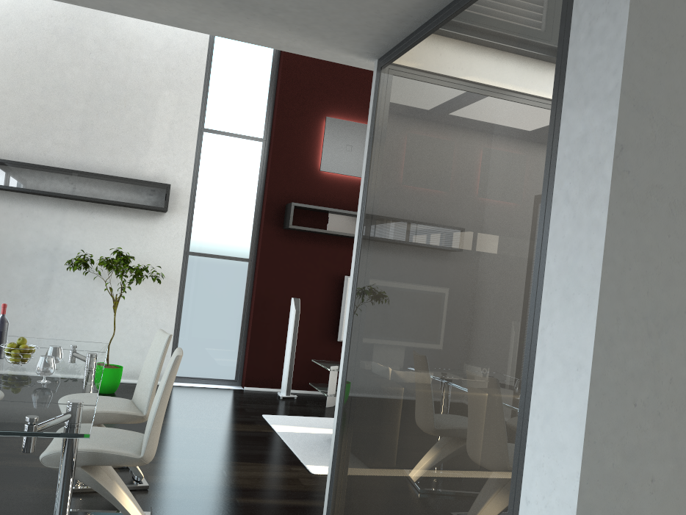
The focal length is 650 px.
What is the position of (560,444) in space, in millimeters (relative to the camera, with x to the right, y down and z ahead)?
(615, 529, 1848)

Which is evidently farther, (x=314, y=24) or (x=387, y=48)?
(x=387, y=48)

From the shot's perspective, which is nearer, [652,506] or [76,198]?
[652,506]

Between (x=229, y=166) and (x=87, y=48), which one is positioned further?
(x=229, y=166)

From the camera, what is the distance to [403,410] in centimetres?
285

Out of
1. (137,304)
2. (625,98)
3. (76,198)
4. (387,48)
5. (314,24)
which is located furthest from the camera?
(137,304)

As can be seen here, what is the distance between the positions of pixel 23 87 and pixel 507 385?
22.0 ft

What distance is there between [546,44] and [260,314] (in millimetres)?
6088

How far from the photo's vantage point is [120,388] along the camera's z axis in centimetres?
700

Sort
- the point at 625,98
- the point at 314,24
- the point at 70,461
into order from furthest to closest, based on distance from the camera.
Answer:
the point at 314,24 > the point at 70,461 > the point at 625,98

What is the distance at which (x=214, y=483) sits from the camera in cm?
428

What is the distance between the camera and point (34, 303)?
7060mm

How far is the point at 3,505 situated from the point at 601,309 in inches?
130

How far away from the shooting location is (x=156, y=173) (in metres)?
7.47

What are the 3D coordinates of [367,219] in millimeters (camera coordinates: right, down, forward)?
(134, -209, 3575)

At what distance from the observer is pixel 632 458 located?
1812 millimetres

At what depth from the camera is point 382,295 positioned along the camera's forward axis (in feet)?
10.6

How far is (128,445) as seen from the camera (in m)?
3.29

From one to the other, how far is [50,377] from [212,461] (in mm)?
1689

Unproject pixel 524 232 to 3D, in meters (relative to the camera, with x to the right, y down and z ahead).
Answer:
(0.60, -0.08, 2.15)

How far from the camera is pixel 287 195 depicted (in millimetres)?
7959

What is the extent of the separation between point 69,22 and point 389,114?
528 centimetres

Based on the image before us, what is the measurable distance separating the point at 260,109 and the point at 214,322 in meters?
2.69
